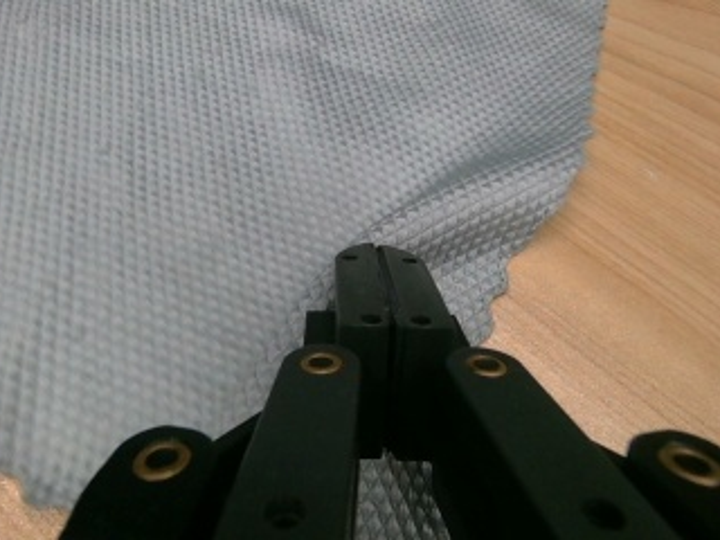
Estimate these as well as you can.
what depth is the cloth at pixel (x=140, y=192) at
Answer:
114 millimeters
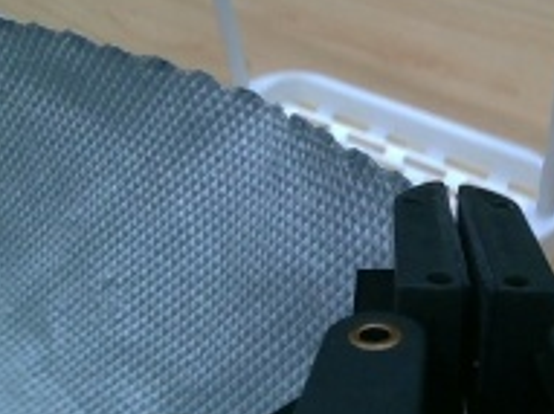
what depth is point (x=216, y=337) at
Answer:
178 millimeters
